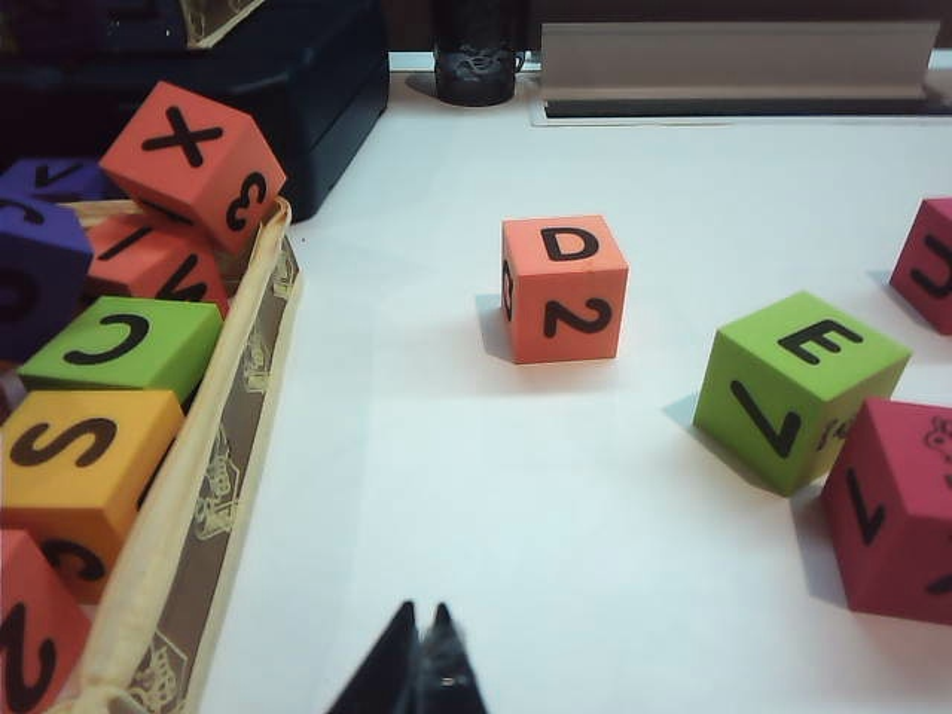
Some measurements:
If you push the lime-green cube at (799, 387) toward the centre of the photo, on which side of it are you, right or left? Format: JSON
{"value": "right"}

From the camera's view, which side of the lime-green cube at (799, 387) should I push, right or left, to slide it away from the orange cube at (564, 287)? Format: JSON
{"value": "left"}

